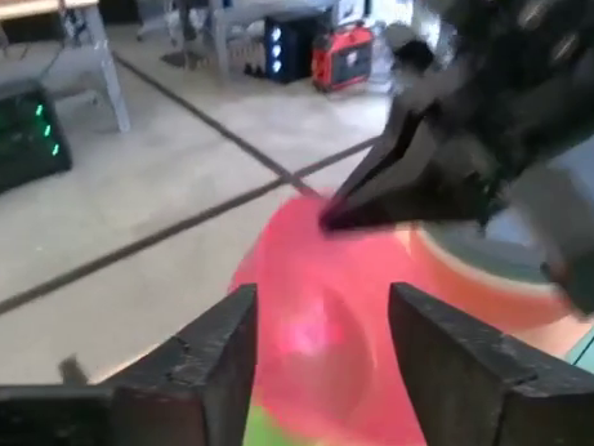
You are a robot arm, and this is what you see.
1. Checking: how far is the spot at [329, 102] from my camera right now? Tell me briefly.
Measured from the camera, the spot at [329, 102] is 3.10 meters away.
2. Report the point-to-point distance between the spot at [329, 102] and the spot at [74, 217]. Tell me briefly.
The distance from the spot at [329, 102] to the spot at [74, 217] is 1.92 meters.
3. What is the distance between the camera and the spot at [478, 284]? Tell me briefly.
The spot at [478, 284] is at a depth of 0.29 meters.
